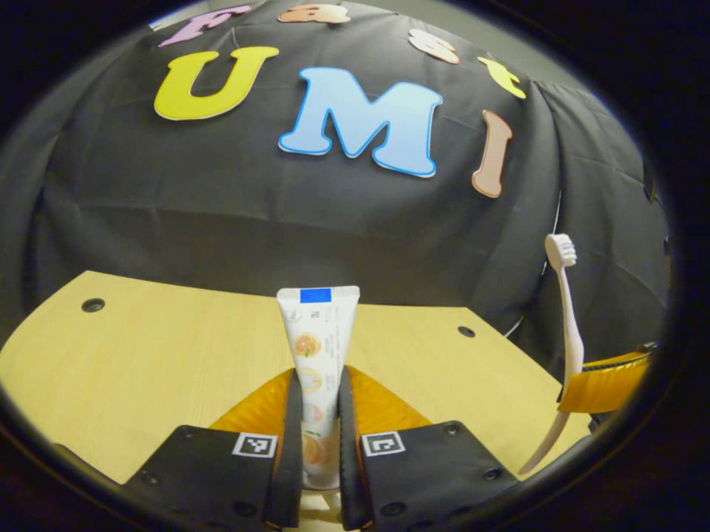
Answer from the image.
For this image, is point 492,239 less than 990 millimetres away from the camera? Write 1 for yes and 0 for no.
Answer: 1
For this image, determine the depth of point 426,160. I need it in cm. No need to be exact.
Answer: 52 centimetres, roughly.
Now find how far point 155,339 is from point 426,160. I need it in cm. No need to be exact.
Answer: Looks like 69 centimetres.
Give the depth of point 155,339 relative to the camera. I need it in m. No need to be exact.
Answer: It's 0.24 metres away.
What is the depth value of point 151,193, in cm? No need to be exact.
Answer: Somewhere near 38 centimetres.
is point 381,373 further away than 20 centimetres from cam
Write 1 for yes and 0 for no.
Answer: 1
